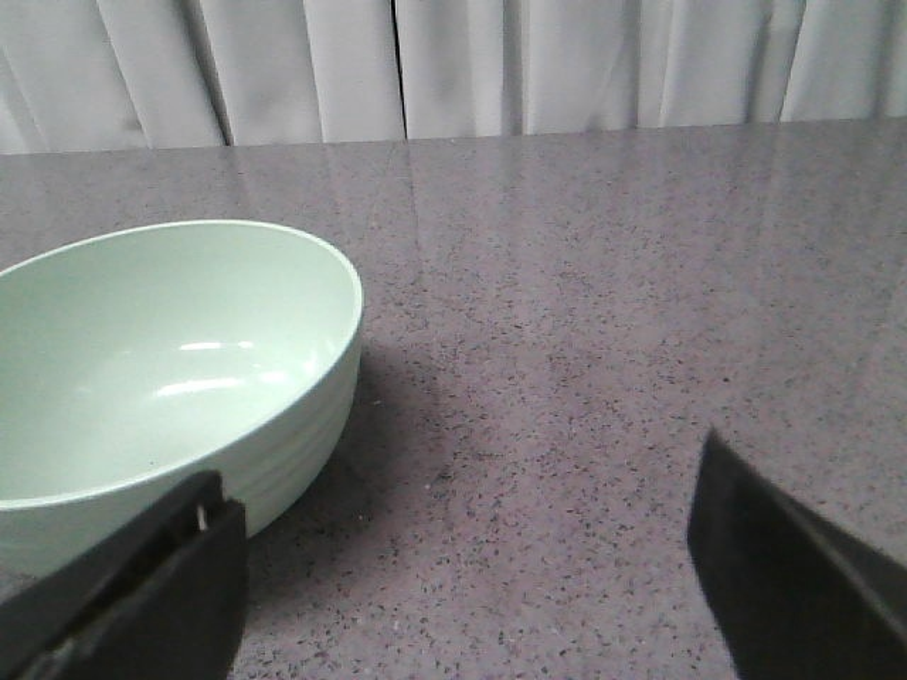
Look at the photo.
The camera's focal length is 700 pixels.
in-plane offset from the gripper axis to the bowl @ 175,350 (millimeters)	156 to the left, 79 down
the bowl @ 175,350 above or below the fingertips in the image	above
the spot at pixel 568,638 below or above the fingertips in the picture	below
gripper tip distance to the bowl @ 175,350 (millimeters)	312
